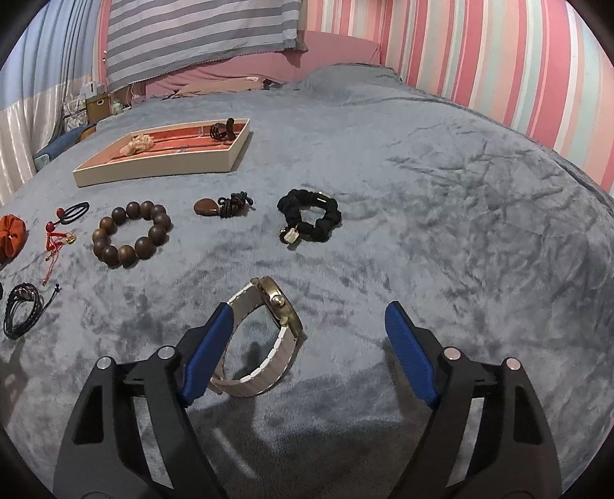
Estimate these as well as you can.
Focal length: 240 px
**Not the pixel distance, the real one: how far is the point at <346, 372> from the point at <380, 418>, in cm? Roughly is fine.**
Somewhere around 4 centimeters.

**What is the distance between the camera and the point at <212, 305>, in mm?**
Depth: 160 millimeters.

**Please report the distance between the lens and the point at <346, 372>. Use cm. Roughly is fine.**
About 13 centimeters.

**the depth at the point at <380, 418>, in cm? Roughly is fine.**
10 centimeters.

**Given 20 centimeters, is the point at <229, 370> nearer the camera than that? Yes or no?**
yes

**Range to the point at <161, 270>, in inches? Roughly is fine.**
Somewhere near 7 inches.

